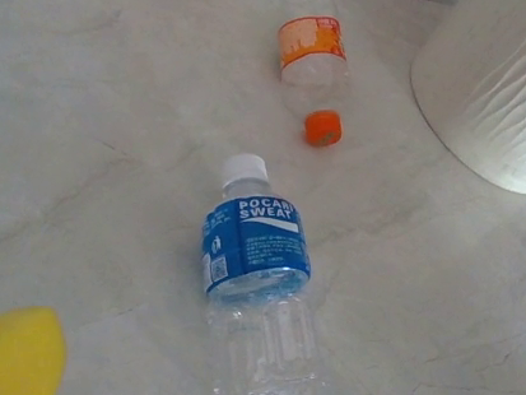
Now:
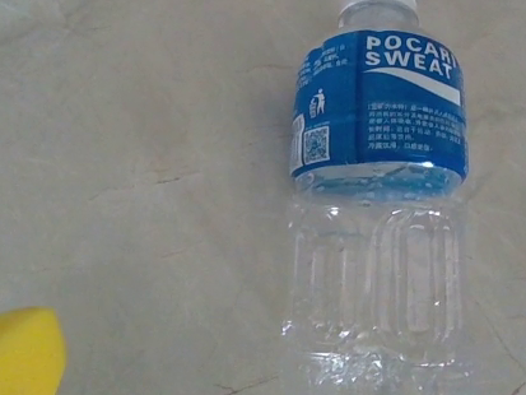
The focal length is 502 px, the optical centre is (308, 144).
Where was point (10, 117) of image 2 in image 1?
[15, 287]
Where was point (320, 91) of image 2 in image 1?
[217, 237]
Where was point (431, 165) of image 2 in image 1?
[286, 268]
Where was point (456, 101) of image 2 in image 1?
[296, 230]
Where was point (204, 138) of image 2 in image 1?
[144, 280]
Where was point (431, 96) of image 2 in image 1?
[280, 229]
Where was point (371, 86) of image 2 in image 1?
[245, 229]
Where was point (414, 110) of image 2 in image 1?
[271, 239]
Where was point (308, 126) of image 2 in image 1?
[213, 259]
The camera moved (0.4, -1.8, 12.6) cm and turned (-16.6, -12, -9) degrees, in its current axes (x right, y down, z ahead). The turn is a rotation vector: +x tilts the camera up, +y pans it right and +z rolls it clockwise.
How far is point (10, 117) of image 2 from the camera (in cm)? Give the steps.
In image 1: (15, 287)
Lens distortion: small
Without the rotation = (15, 287) rotated by (16.6, 12, 9) degrees = (142, 98)
Shift in x = 142 - 10 = 132 px
Pixels from centre = 142 - 308 = -166 px
Depth = (focal length * move right - pixels from centre * move ahead) / shift = (502 * 0.4 - (-166) * 12.6) / 132 = (200.8 - (-2091.6)) / 132 = 2292.4 / 132 = 17.4 cm
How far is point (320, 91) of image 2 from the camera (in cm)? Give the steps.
In image 1: (217, 237)
Lens distortion: small
Without the rotation = (217, 237) rotated by (16.6, 12, 9) degrees = (322, 83)
Shift in y = 83 - 91 = -8 px, too small to triangulate
Depth ~ 17.0 cm
